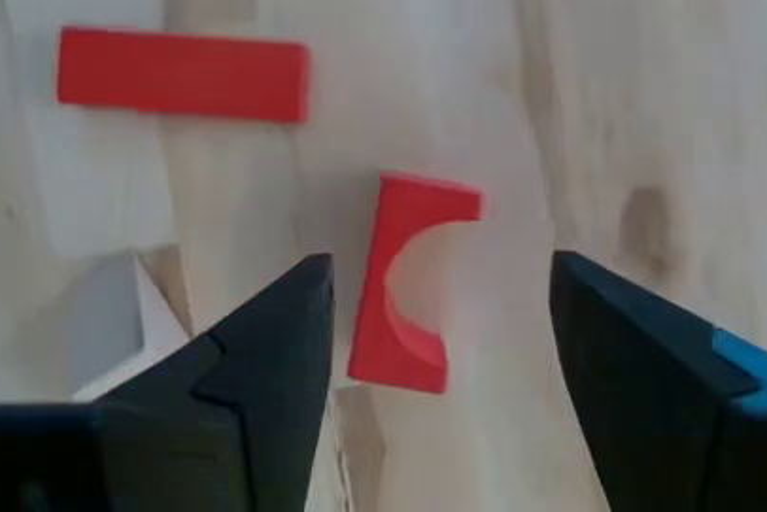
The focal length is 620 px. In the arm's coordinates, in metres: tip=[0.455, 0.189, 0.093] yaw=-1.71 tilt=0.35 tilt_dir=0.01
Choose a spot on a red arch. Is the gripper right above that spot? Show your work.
Red arch: at (378, 290)
Where the gripper would land: (440, 232)
Offset right in the picture ≈ -0.019 m
Offset up in the picture ≈ -0.017 m
Picture right, in the arm's axes = (cos(yaw), sin(yaw)) = (cos(-1.71), sin(-1.71)) = (-0.139, -0.990)
Picture up, in the arm's axes = (-sin(yaw), cos(yaw)) = (0.990, -0.139)
Move = offset right × picture right + offset up × picture up = -0.019 × (-0.139, -0.990) + (-0.017) × (0.990, -0.139) = (-0.014, 0.021) m
New position = tip + move = (0.455, 0.189) + (-0.014, 0.021) = (0.441, 0.210) m
Distance to move = √((-0.014)² + 0.021²) = 0.025 m
Lined up (within 0.02 m)? 0.025 ≥ 0.02, so no
